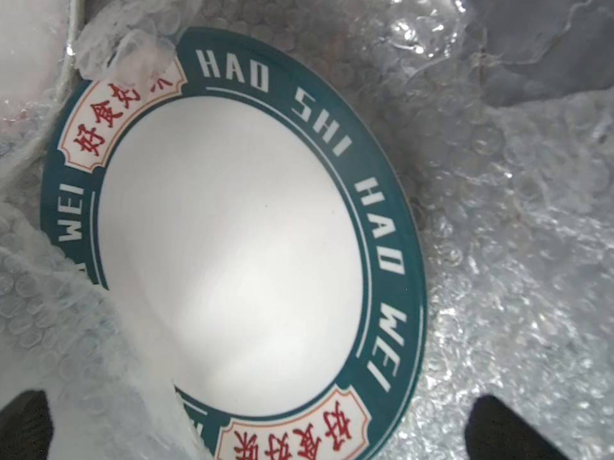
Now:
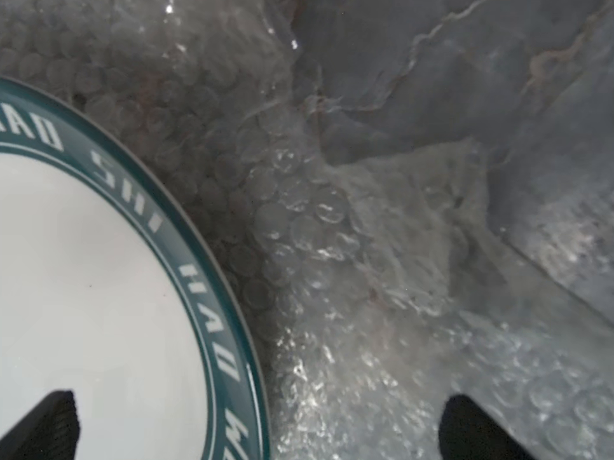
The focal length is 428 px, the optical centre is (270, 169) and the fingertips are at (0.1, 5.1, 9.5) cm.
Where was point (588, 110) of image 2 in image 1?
out of view
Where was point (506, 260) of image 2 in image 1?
out of view
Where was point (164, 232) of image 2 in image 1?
[347, 155]
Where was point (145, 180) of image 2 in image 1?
[343, 111]
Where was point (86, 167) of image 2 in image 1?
[284, 105]
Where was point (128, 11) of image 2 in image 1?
out of view
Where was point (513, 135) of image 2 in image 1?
out of view
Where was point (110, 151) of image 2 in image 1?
[315, 90]
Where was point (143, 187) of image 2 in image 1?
[336, 118]
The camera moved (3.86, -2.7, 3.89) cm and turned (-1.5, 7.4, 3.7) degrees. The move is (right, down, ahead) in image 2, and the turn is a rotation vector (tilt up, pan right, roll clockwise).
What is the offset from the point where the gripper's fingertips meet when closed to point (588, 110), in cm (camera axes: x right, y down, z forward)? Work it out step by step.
In image 1: out of view, so can't triangulate
Depth ≈ 9.8 cm
Right of the camera = (x - centre x) * depth / focal length = (588 - 270) * 9.8 / 428 = 7.3 cm
Down from the camera = (y - centre y) * depth / focal length = (110 - 169) * 9.8 / 428 = -1.4 cm
From the fingertips = (right, down, depth) - fingertips = (7.3, -1.4, 9.8) - (0.1, 5.1, 9.5) = (7.2, -6.5, 0.3) cm
Between the fingers? no
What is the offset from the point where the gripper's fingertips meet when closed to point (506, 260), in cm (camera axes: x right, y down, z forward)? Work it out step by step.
In image 1: out of view, so can't triangulate
Depth ≈ 11.0 cm
Right of the camera = (x - centre x) * depth / focal length = (506 - 270) * 11.0 / 428 = 6.1 cm
Down from the camera = (y - centre y) * depth / focal length = (260 - 169) * 11.0 / 428 = 2.3 cm
From the fingertips = (right, down, depth) - fingertips = (6.1, 2.3, 11.0) - (0.1, 5.1, 9.5) = (6.0, -2.8, 1.5) cm
Between the fingers? no
